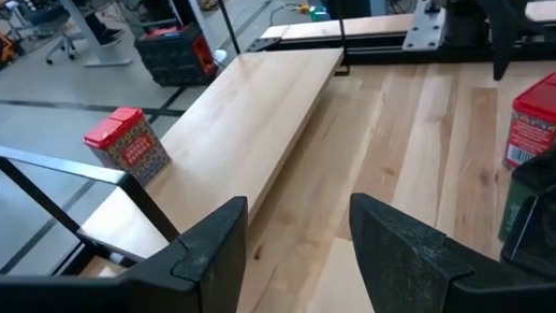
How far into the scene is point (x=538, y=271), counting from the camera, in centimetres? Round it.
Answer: 21 centimetres
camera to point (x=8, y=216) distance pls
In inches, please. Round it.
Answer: 77 inches
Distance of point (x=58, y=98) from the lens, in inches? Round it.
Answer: 117 inches
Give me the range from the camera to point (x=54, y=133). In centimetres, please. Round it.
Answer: 247 centimetres
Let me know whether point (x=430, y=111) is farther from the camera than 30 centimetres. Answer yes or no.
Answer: yes
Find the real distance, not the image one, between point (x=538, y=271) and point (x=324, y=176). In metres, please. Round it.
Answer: 0.23 metres
